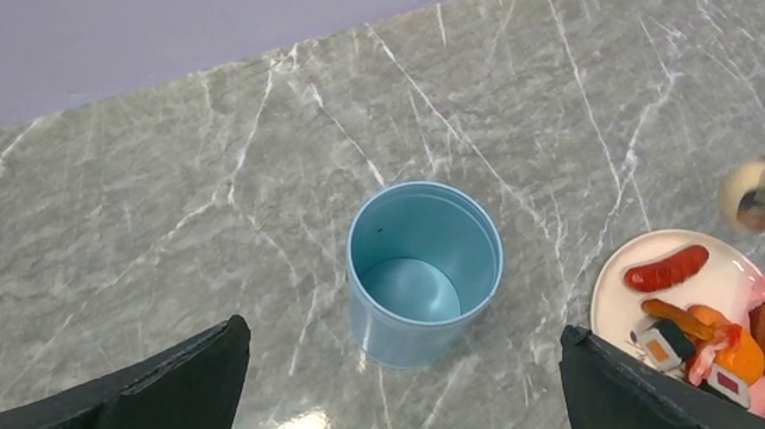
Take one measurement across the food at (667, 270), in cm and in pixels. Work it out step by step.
Physical size ≈ 8.7 cm
Edges: (628, 285), (708, 255)
Apparent size = √((708 - 628)² + (285 - 255)²) = 85 px
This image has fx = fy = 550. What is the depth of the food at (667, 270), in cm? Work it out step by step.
Distance from the camera = focal length × physical size / apparent size = 550 × 8.7 / 85 = 56.3 cm
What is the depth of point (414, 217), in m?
0.430
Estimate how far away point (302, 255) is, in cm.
52.0
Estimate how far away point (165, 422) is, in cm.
10.3
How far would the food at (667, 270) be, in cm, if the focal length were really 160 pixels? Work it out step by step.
Distance from the camera = focal length × physical size / apparent size = 160 × 8.7 / 85 = 16.4 cm
